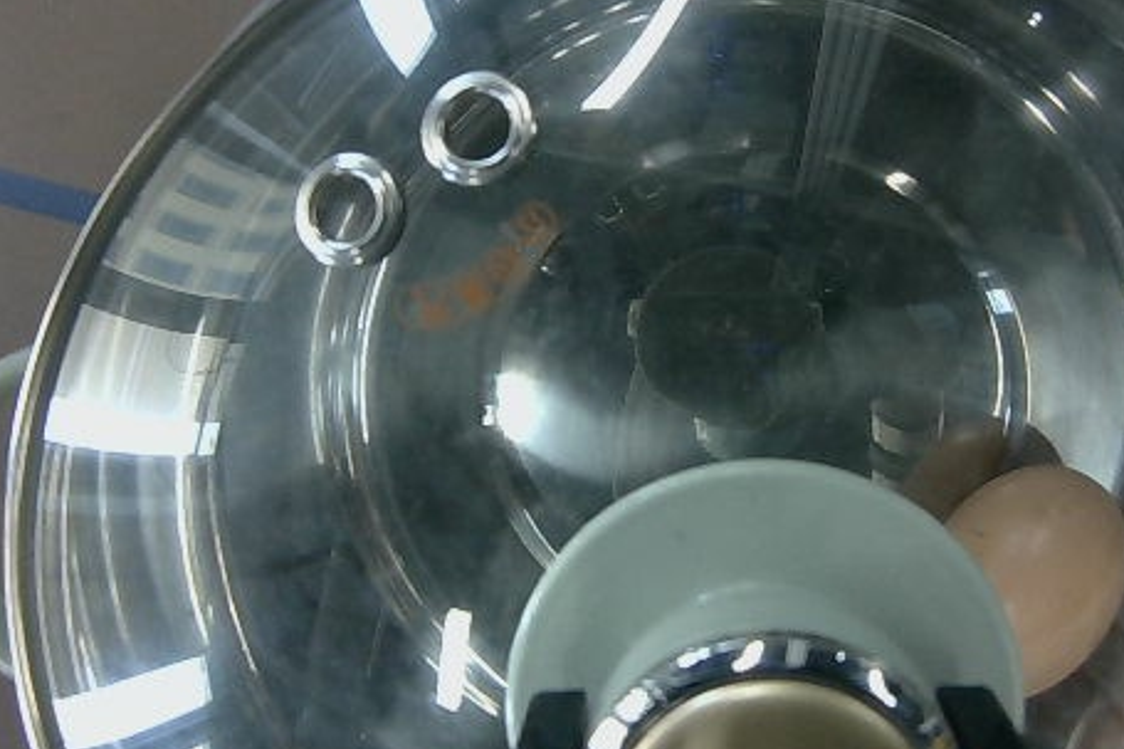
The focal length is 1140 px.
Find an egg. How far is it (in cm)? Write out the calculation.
Pixel: (1043, 527)
Opposite edges: (1013, 472), (1095, 649)
Size in pixels = √((1095 − 1013)² + (649 − 472)²) = 195 px
True size ≈ 4.3 cm
Distance = focal length × true size ÷ size in pixels = 1140 × 4.3 ÷ 195 = 25.1 cm
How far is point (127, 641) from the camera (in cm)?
19.6
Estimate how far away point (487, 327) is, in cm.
27.2
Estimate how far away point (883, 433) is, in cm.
28.5
